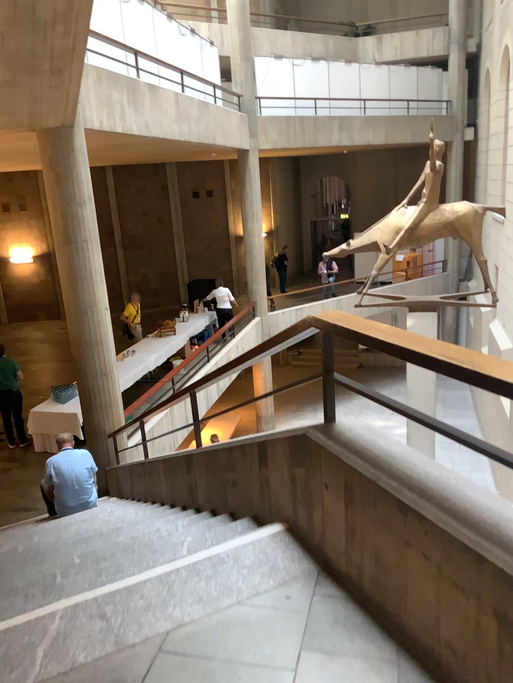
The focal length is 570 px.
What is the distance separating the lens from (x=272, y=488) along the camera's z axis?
100 inches

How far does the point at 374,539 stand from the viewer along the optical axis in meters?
1.83

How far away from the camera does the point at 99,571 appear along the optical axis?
261cm

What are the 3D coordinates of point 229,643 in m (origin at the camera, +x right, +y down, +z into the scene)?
(-0.08, 1.01, 1.84)

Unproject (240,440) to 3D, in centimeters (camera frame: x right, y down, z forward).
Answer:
(-7, 53, 281)

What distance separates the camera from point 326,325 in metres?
1.99

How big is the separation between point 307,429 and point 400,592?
716mm

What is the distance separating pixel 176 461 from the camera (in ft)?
12.9

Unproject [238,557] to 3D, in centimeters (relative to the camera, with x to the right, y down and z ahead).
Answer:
(-7, 89, 226)

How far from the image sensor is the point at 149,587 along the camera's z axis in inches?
83.7

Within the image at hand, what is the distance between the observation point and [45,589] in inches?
99.6

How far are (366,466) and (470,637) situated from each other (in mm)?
557

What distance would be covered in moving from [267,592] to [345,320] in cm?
103

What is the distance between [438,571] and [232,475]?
5.29ft

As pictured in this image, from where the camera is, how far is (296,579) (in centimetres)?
211

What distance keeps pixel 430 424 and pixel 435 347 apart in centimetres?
24

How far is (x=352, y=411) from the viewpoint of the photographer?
228 centimetres

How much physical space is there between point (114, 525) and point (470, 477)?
9.04 feet
